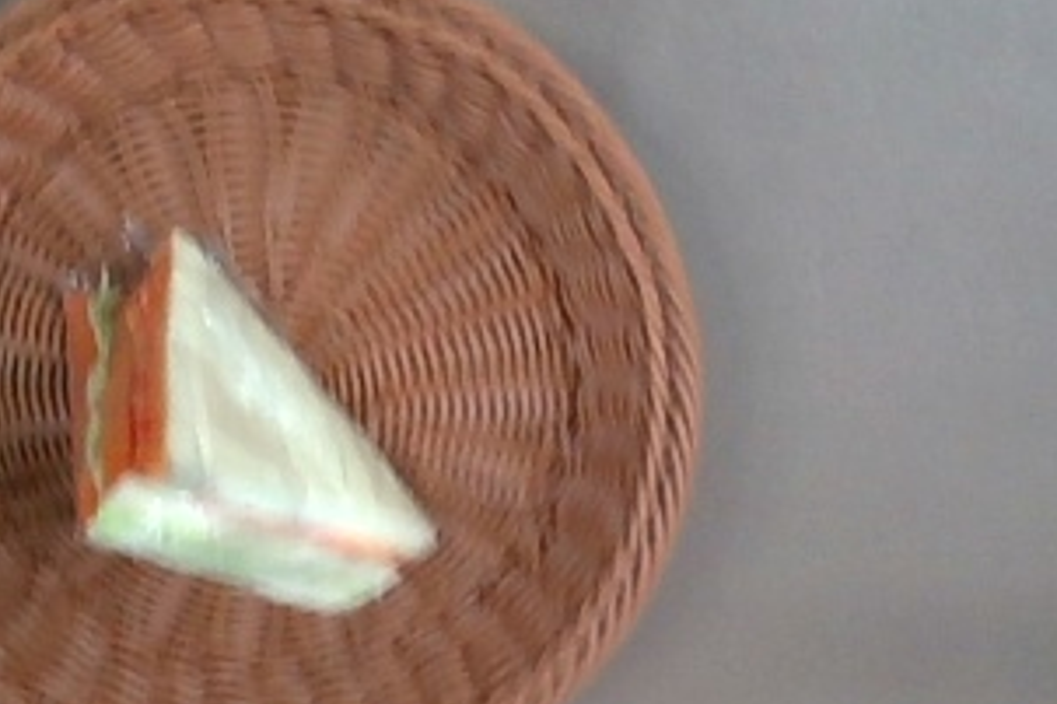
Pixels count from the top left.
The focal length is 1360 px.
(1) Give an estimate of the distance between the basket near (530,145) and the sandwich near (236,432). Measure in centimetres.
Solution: It comes to 13.2 cm.
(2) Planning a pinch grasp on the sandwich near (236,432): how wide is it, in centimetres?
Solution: I'd say 13.5 cm.
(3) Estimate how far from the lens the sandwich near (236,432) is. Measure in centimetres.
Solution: It's roughly 40.5 cm from the lens.
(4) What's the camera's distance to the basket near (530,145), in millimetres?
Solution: Estimated at 429 mm.
